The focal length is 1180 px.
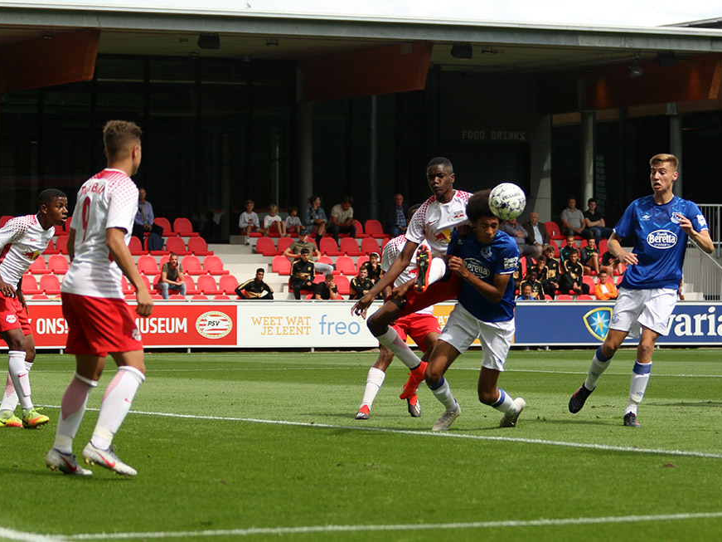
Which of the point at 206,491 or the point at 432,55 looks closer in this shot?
the point at 206,491

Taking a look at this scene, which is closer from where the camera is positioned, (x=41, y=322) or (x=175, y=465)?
(x=175, y=465)

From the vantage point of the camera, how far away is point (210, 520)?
18.2 feet

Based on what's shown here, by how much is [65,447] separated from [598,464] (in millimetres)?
3243

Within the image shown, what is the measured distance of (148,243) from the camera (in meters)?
29.4

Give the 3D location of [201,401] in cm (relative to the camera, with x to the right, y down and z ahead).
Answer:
(-168, 138, 1250)

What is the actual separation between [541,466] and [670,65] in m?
28.2

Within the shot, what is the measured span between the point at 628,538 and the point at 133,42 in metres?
28.5

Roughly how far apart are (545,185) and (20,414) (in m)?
29.9

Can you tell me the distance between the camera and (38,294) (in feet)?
83.8

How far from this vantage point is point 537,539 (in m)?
5.15

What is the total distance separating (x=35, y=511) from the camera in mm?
5809

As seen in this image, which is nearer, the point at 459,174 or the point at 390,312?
the point at 390,312

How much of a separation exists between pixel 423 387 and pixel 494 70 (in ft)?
81.5

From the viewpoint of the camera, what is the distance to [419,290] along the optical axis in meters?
9.19

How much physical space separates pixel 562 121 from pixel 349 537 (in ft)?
119

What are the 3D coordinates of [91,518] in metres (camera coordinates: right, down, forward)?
(-1.28, 1.17, 5.61)

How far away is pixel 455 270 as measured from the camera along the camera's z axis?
8.34 meters

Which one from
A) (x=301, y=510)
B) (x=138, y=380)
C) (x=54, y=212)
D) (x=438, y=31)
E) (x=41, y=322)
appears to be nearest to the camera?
(x=301, y=510)

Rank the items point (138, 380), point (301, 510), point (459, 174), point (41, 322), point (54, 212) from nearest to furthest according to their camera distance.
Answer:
point (301, 510) < point (138, 380) < point (54, 212) < point (41, 322) < point (459, 174)

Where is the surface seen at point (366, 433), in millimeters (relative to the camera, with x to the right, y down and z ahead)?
(45, 1255, 9102)

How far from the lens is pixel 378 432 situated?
30.1ft

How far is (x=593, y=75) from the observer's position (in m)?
36.9
